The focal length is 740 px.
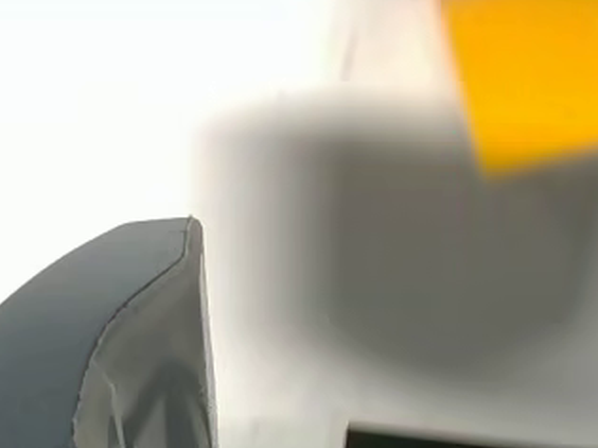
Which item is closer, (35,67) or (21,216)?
(35,67)

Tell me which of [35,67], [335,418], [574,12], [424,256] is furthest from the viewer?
[335,418]

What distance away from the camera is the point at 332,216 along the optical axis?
0.227 metres

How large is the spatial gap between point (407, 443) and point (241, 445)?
0.062 meters

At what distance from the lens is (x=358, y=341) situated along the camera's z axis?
249mm

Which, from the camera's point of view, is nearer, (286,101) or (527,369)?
(286,101)

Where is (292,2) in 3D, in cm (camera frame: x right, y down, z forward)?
(-0.2, -5.7, 19.8)

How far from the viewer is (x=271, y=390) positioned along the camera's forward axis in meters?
0.264

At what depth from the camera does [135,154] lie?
222mm

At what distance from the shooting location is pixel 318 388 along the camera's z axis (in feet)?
0.856

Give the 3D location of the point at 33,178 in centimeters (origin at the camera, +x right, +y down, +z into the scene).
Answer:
(-8.5, -1.5, 22.8)

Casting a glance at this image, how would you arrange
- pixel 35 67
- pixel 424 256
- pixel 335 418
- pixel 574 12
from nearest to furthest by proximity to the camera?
pixel 574 12
pixel 35 67
pixel 424 256
pixel 335 418

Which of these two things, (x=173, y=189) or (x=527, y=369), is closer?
(x=173, y=189)

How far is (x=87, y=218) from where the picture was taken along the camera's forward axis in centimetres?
23.4

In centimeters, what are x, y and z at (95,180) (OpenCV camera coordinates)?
(-6.4, -1.4, 22.7)

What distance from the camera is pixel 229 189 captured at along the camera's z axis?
0.225 meters

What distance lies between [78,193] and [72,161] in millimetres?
11

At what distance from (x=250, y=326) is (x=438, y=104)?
95 mm

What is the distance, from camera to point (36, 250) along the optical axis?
0.794ft

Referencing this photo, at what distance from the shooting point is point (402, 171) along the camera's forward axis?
0.717 feet

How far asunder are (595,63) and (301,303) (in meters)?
0.117

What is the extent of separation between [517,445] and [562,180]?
103mm

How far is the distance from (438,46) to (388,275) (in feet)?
0.233
